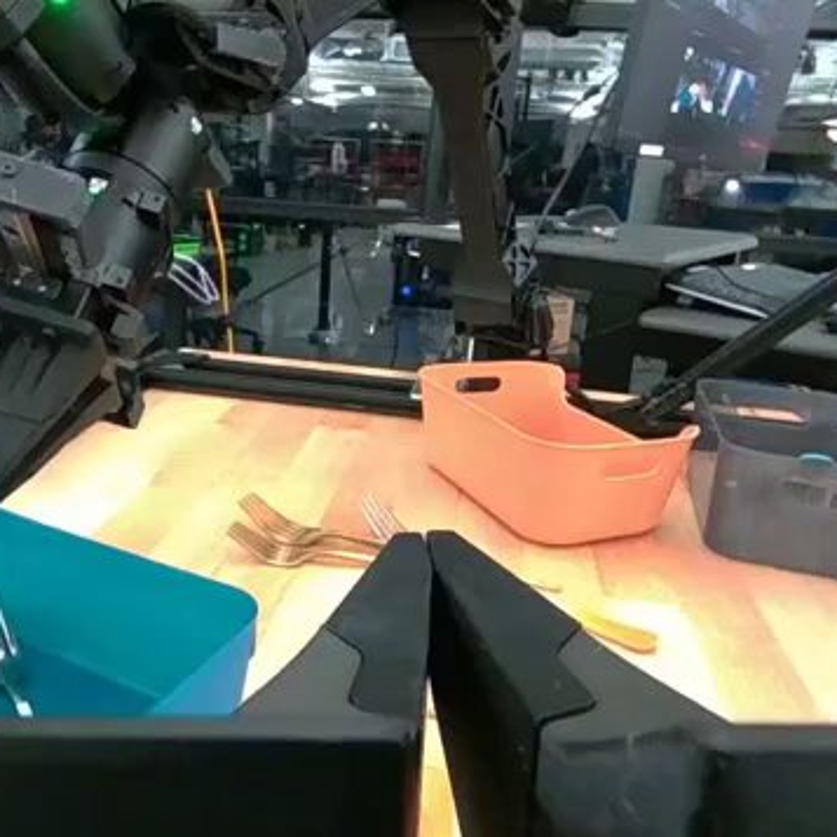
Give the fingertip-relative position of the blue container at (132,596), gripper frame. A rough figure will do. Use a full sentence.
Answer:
Head 110 millimetres to the left, 134 millimetres down and 202 millimetres forward.
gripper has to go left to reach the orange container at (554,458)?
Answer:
Nope.
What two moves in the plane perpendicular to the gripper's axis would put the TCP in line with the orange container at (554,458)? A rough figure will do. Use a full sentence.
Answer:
It's 121 millimetres to the right and 129 millimetres down in the gripper's frame.
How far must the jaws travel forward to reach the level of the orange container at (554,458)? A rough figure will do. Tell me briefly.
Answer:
Close to 358 millimetres.
